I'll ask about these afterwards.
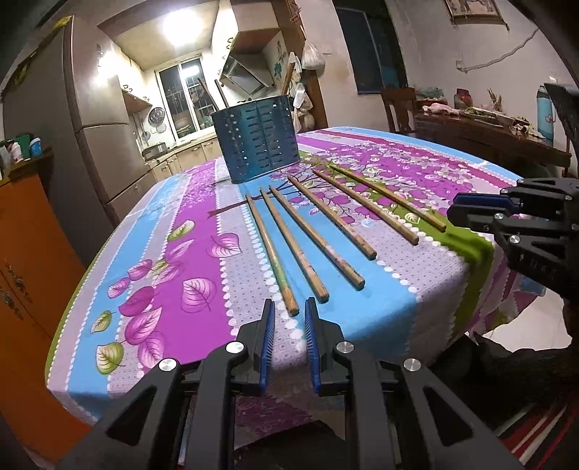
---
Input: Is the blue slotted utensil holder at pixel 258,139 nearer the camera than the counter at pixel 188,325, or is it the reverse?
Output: counter
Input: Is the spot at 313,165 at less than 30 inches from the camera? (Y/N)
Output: Y.
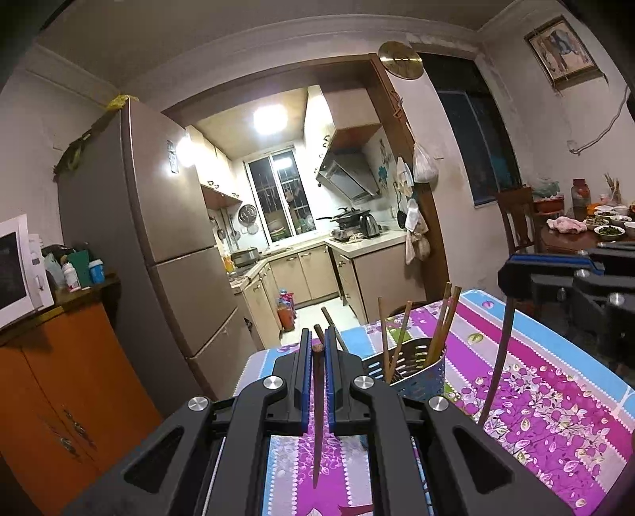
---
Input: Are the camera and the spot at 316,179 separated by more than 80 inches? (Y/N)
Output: Y.
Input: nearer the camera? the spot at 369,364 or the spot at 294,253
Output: spot at 369,364
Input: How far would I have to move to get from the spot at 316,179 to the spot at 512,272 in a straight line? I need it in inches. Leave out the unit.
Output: 137.4
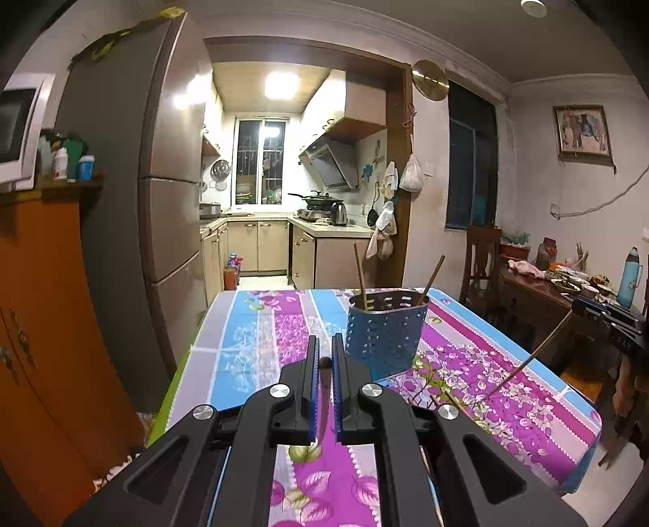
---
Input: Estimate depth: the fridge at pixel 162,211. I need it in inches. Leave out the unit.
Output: 28.4
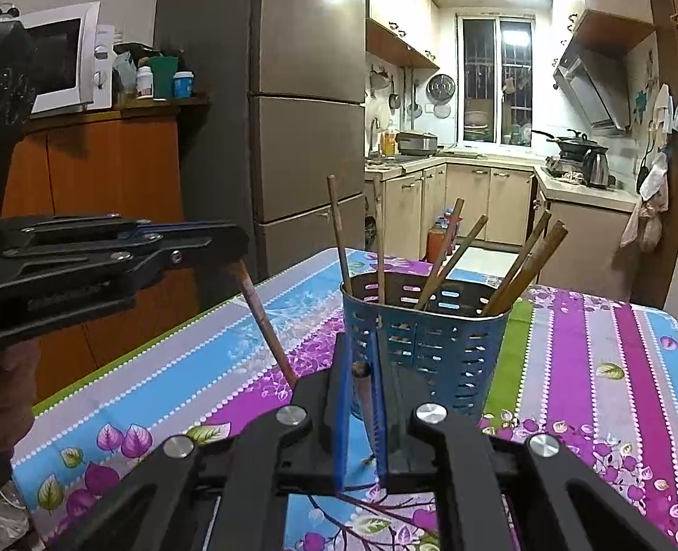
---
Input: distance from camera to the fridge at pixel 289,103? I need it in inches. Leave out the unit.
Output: 37.1
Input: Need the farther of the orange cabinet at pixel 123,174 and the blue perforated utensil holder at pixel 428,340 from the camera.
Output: orange cabinet
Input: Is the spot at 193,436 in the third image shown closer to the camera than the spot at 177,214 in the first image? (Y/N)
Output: Y.
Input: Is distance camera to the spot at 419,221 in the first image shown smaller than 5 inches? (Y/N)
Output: N.
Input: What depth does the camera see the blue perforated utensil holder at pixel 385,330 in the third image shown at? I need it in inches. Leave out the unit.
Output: 14.7
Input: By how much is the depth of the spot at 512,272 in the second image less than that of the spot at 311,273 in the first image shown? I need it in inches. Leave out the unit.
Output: 2.7
